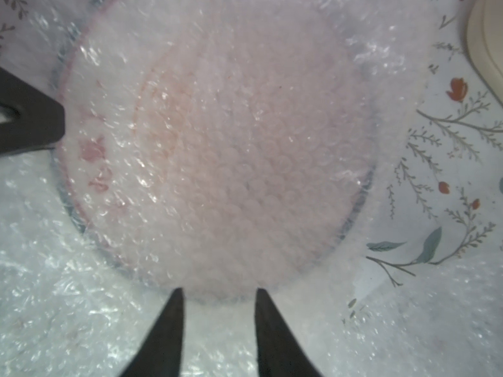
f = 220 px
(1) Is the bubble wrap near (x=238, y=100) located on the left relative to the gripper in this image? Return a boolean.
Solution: False
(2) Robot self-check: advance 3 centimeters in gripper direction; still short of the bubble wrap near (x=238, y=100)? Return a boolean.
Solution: True
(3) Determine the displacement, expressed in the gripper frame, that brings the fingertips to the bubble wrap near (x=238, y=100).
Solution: 1.0 centimeters right; 6.9 centimeters up; 7.9 centimeters forward
